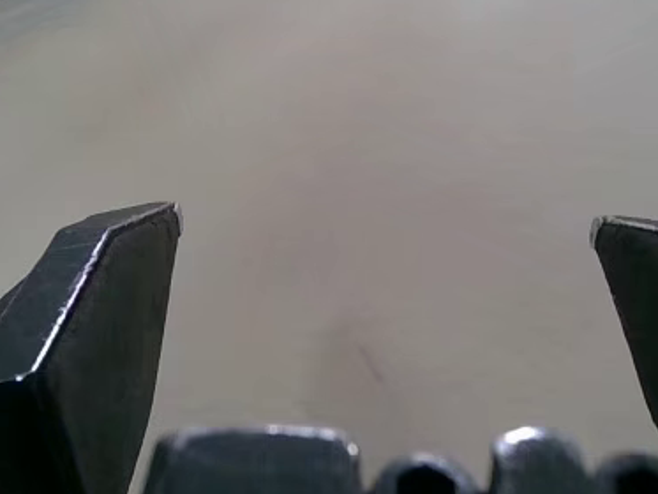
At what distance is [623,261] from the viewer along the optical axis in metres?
0.10

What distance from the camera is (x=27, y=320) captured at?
0.06 meters

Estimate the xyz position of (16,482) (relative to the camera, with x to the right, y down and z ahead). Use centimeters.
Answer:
(-2.7, 2.0, 6.1)

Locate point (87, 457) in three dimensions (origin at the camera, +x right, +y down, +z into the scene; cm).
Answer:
(-2.2, 1.9, 6.6)

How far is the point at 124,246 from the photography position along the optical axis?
0.08 metres

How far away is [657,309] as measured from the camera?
8.7 centimetres

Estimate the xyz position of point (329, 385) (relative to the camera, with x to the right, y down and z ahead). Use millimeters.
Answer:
(0, 27, 139)

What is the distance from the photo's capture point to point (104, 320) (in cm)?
7.2

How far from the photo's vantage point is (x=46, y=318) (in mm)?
64

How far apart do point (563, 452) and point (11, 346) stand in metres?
0.05

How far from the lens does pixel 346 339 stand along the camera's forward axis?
14.2 cm

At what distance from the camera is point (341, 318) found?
0.14m

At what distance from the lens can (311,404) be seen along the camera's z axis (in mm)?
138
